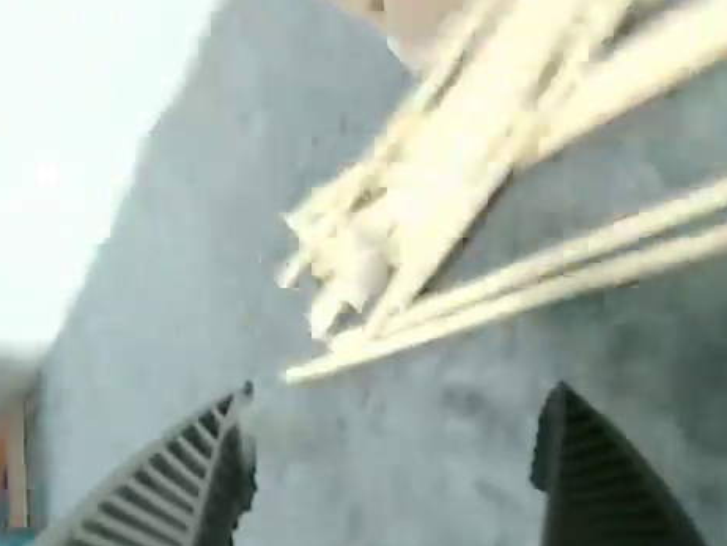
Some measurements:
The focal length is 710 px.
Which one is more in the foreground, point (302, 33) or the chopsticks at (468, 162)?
chopsticks at (468, 162)
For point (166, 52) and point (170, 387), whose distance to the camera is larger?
point (166, 52)
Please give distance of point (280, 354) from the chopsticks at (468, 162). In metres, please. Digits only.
0.111
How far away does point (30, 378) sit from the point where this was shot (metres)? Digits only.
0.517
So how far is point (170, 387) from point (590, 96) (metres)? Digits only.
0.238
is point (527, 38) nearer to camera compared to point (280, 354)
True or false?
true
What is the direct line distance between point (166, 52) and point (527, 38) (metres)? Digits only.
0.275
